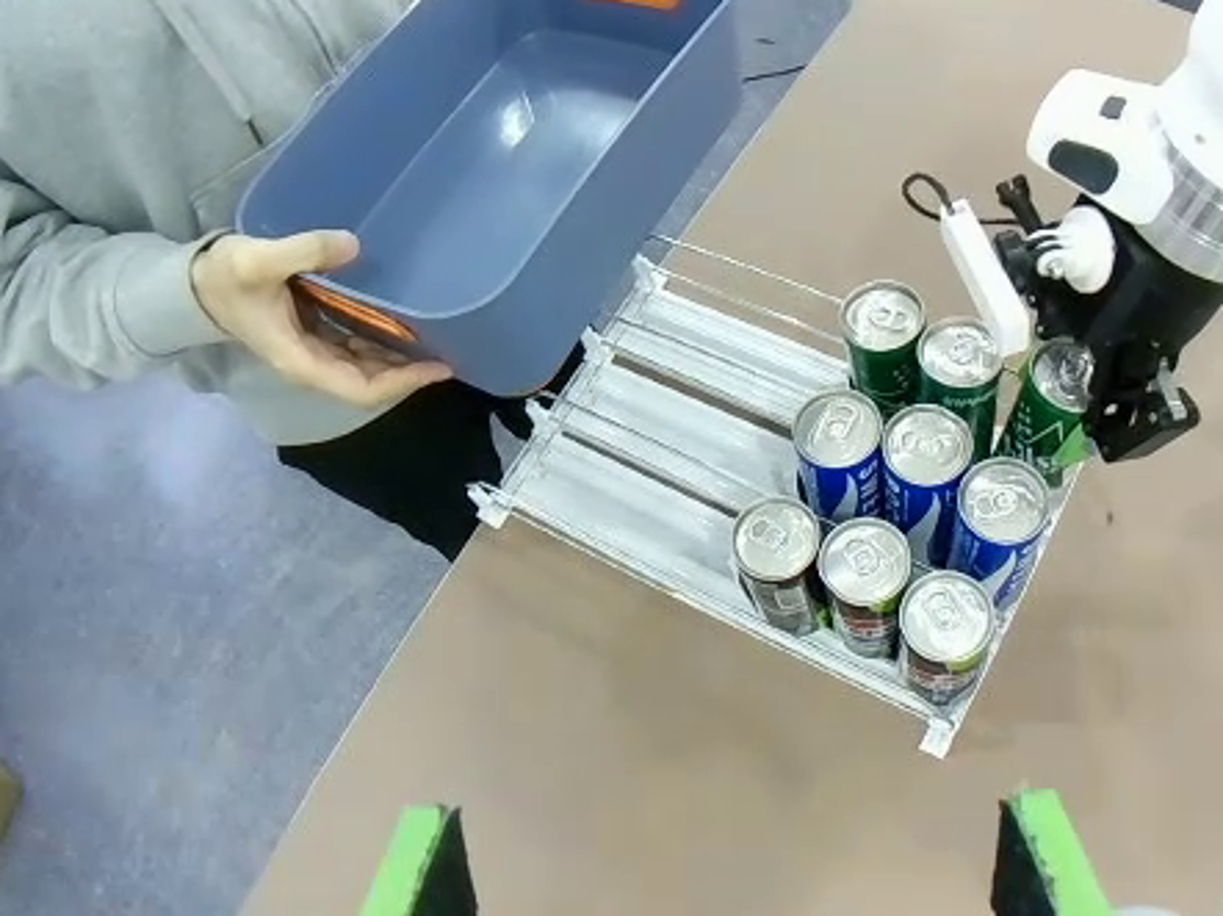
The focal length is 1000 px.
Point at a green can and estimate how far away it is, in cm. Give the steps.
Location: (961, 361)
Edges: (920, 388), (997, 388)
Span in pixels = 997 - 920 = 77 px
Physical span ≈ 4.7 cm
Distance = focal length × physical span / span in pixels = 1000 × 4.7 / 77 = 61.0 cm
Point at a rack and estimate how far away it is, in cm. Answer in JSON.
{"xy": [665, 433], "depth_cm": 73.5}
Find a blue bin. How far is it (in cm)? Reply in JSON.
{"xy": [499, 153], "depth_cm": 60.2}
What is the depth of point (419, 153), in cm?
58.8
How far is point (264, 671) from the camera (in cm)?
168.3
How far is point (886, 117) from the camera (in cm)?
83.4
